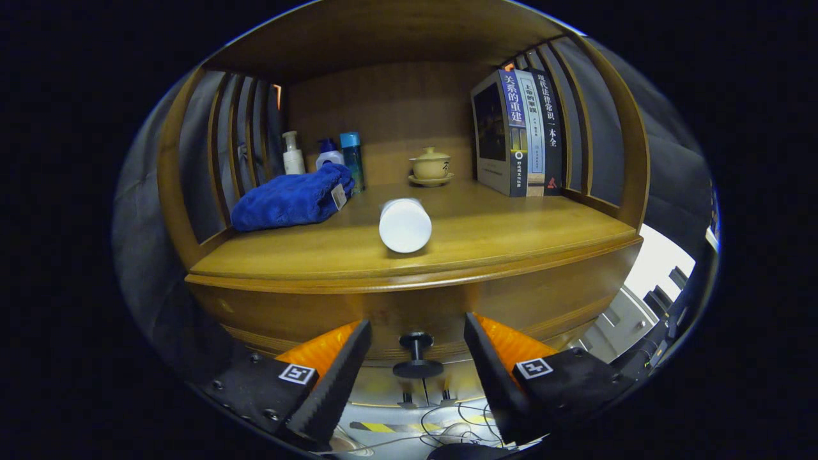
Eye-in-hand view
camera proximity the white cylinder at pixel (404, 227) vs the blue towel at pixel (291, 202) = white cylinder
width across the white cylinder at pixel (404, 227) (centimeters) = 3.6
